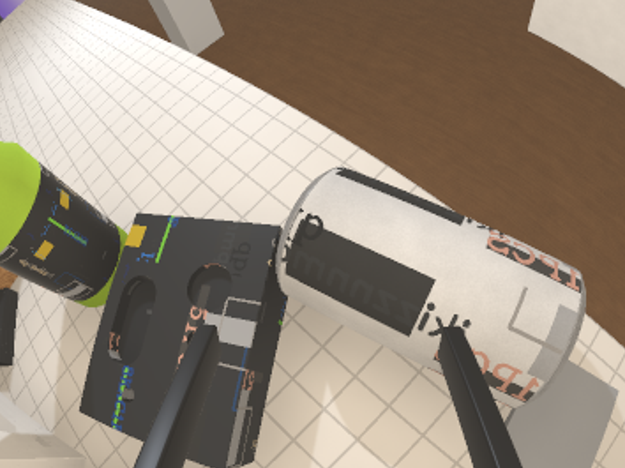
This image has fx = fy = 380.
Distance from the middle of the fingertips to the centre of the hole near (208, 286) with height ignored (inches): 2.9
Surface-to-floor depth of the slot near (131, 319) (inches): 0.3
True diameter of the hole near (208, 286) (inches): 0.9
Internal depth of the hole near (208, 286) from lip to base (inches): 0.2
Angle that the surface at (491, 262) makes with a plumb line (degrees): 78
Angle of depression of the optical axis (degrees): 62
